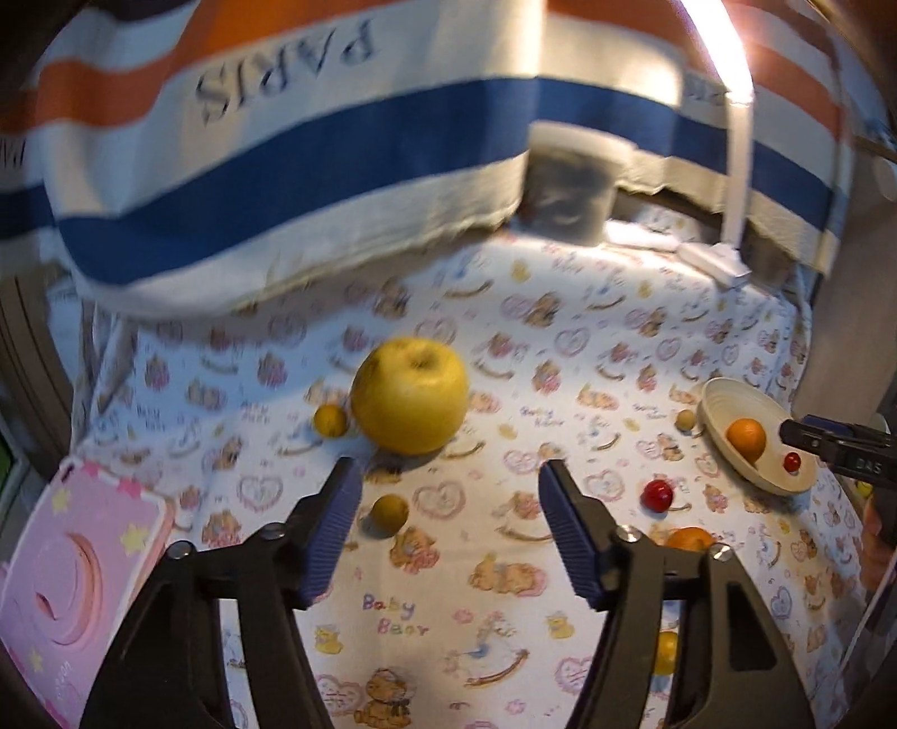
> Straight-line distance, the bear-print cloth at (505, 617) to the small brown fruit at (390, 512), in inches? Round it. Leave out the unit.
4
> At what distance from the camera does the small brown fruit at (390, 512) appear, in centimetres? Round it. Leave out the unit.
20
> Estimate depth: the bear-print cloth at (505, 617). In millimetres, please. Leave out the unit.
161
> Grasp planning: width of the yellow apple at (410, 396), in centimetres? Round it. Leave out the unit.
8
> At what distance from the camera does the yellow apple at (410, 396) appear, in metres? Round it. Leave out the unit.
0.22
